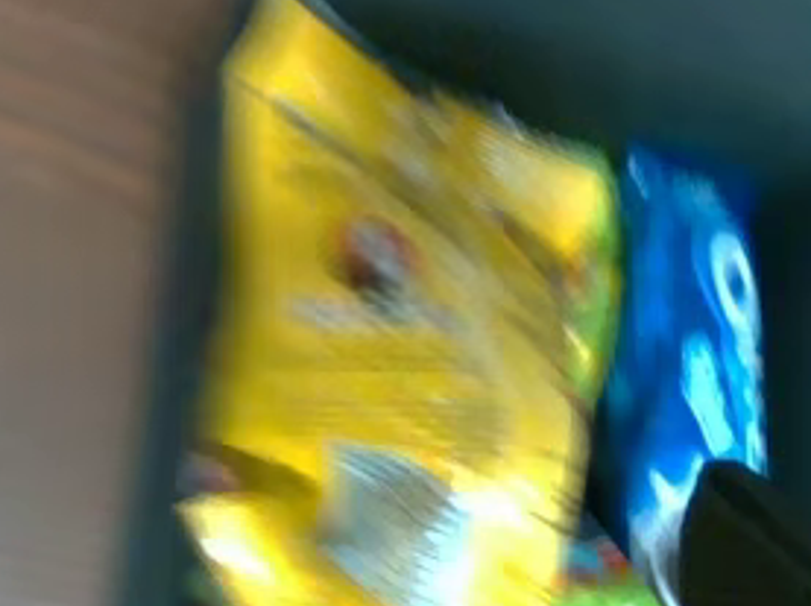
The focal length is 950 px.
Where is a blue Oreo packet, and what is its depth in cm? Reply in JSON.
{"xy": [683, 399], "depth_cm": 26.6}
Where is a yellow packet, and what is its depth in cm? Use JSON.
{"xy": [423, 279], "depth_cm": 21.1}
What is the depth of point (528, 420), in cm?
20.7
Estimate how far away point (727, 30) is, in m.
0.269
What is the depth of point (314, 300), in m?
0.205
